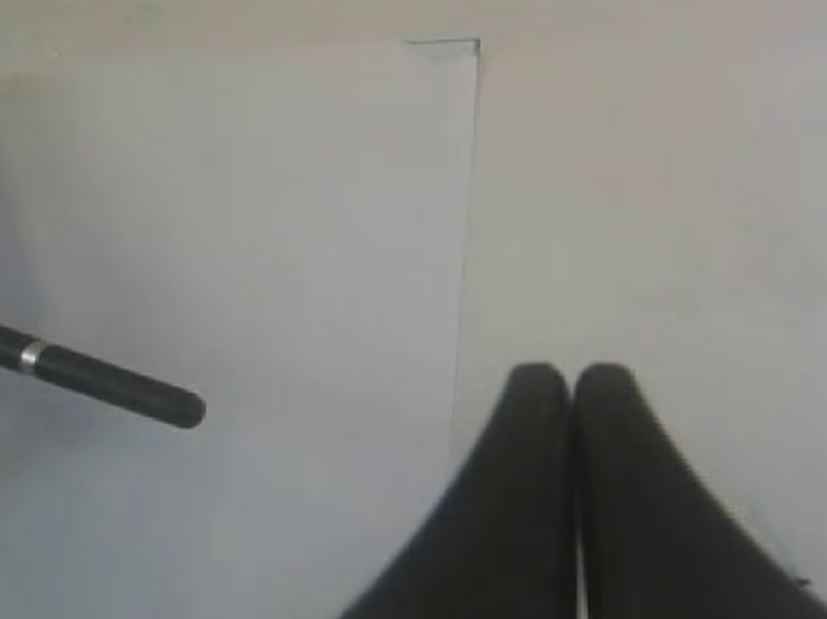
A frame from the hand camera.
To approach the brush handle at [5, 347] from its side facing away from the gripper, should you come in from the left or right, in the camera's view?
left
Seen from the wrist camera, if a straight sideways move brings the gripper against the brush handle at [5, 347], which side of the brush handle at [5, 347], right or left, gets touched?
right
